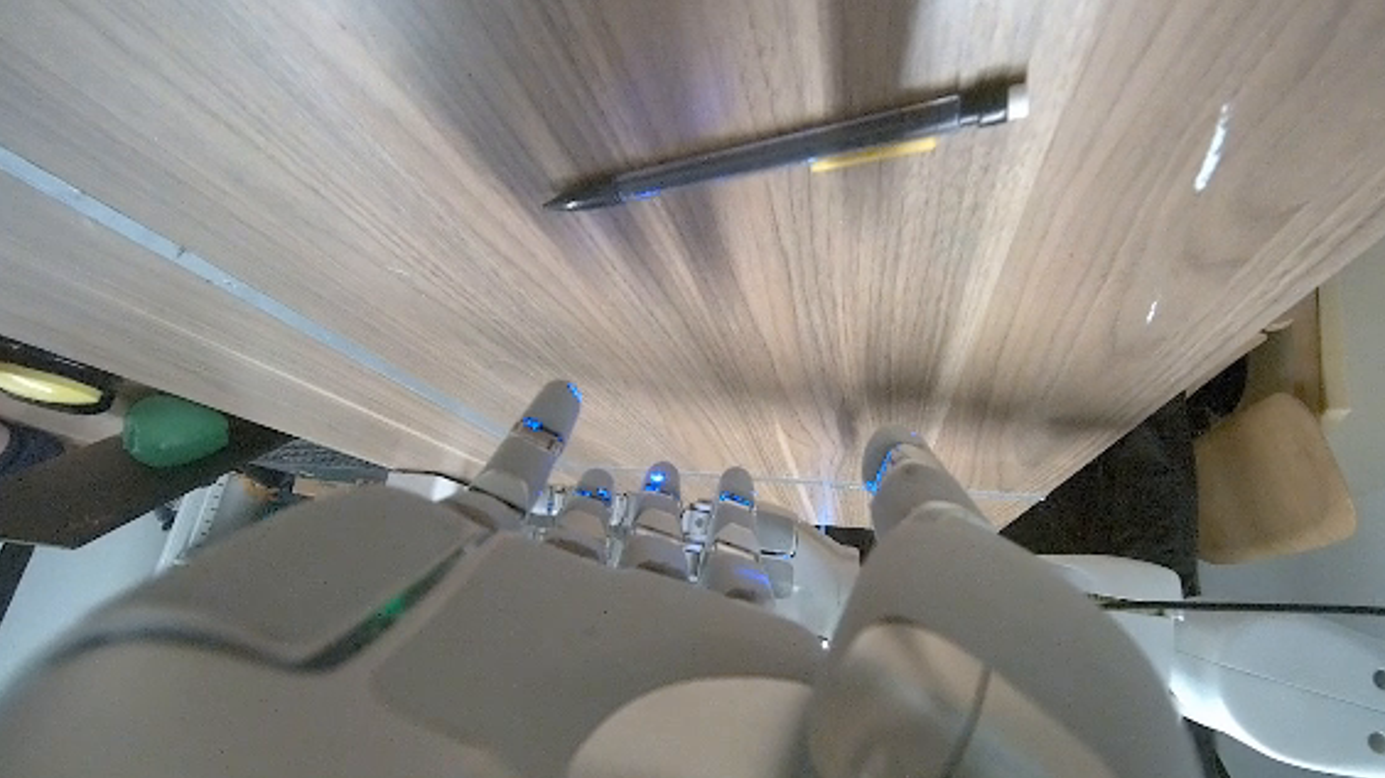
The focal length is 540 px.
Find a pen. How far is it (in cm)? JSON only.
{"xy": [791, 150], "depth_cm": 15.2}
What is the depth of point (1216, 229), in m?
0.166
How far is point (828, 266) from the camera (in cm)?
20.4
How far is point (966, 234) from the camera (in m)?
0.180
